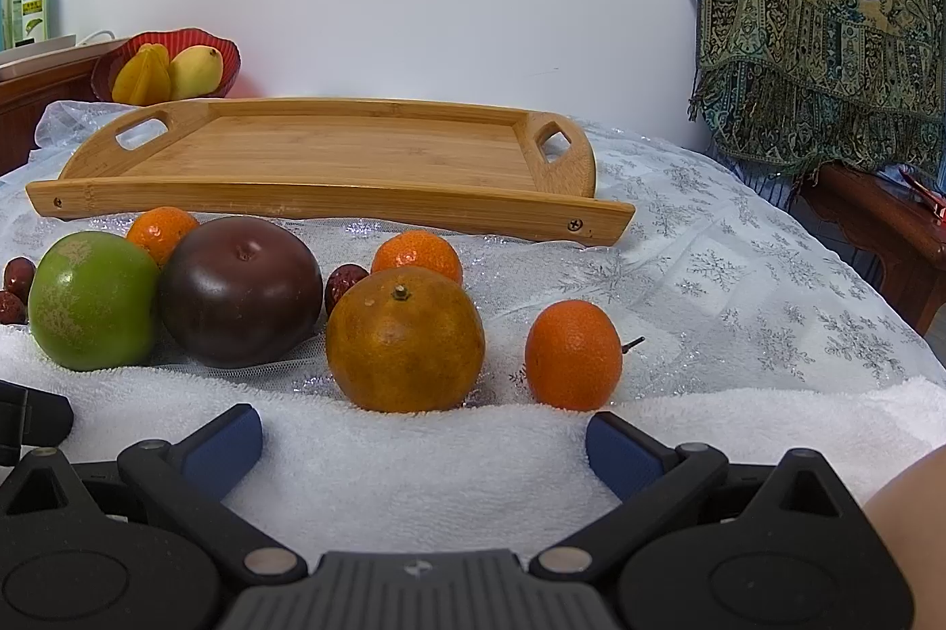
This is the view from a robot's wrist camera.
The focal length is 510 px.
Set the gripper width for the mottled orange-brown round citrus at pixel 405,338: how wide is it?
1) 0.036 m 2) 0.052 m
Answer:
2)
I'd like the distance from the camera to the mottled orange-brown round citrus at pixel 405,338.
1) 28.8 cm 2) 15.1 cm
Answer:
2)
